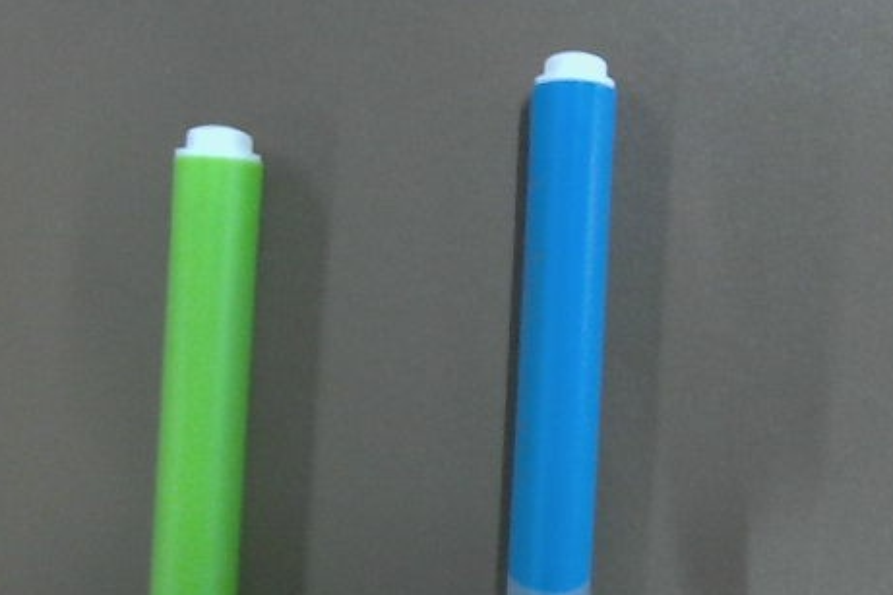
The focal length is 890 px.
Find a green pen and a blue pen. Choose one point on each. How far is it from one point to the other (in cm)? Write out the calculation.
Green pen: at (208, 406), depth ≈ 16.0 cm
Blue pen: at (568, 347), depth ≈ 16.4 cm
Offset in the image plane ≈ 6.6 cm
Depth offset = 16.4 − 16.0 = 0.4 cm
Straight-line distance = √(offset in the image plane² + depth offset²) = √(6.6² + 0.4²) = 6.6 cm
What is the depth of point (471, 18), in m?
0.177
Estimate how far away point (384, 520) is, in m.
0.173
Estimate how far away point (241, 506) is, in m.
0.169
